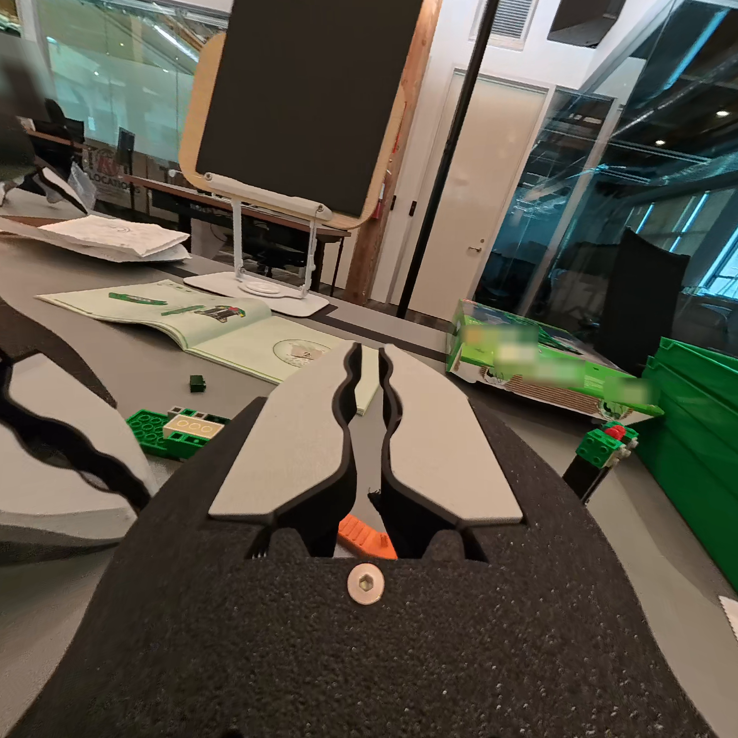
How far does the spot at pixel 316,26 lie from the point of view of this shot, in inches? No need to be exact. Leave out the unit.
18
How much distance separates the camera from the spot at pixel 706,502, in inches? No need to be exact. Leave out the unit.
10
Depth check: which is nearer the camera, the spot at pixel 132,29 or the green bin @ 696,440?
green bin @ 696,440
What is the distance between the camera and the spot at pixel 216,124, in inches? No need to be exact. Leave out the unit.
20
Is the spot at pixel 243,308 at a shallower depth than the spot at pixel 506,252?
yes
In this picture, how far from the camera is the spot at pixel 225,180, in inches? No need to be exact. Leave out the unit.
19
